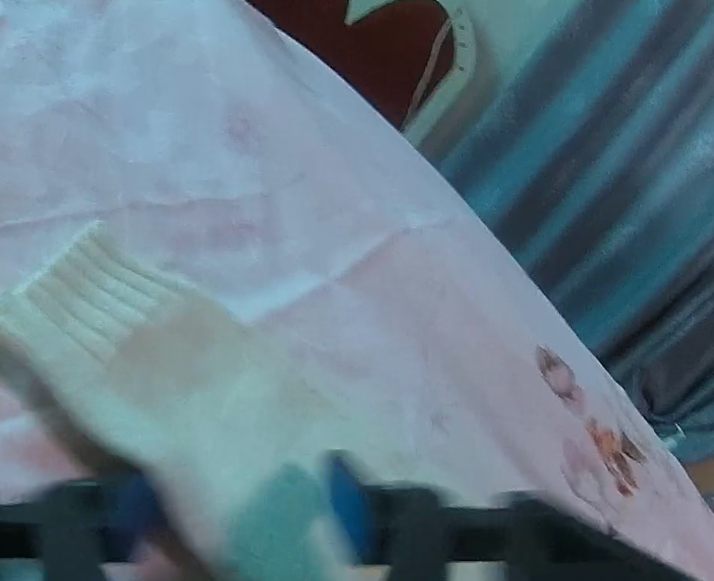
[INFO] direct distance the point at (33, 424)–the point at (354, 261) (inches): 7.1
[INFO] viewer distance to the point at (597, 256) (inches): 55.7
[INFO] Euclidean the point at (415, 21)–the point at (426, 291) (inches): 55.4
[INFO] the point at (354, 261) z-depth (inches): 10.8
